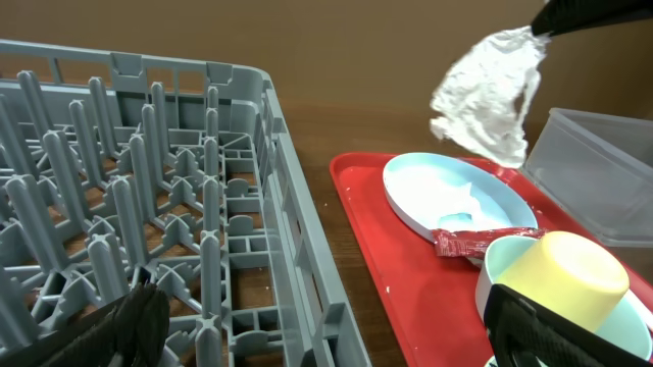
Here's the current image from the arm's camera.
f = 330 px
Depth reading at the wall at 337,61? -> About 57.8 cm
Let me know the depth of pixel 551,152. -> About 47.7 cm
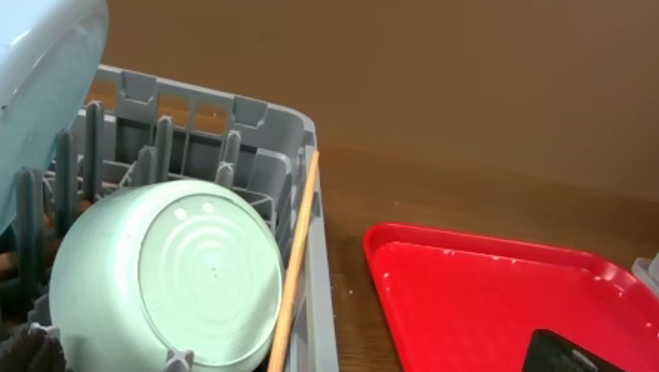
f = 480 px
Depth reading at pixel 487,60? -> About 61.5 cm
Let me know the depth of the bowl at 168,288. -> About 20.1 cm
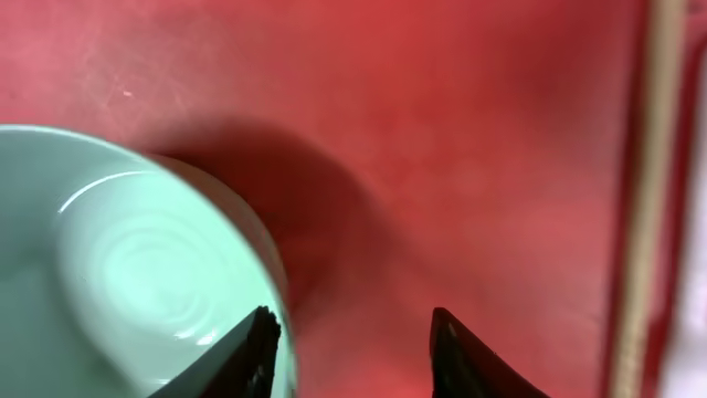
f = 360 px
Depth reading at pixel 616,166? -> About 12.5 cm
Let me know the depth of the teal bowl at 122,275. -> About 13.5 cm
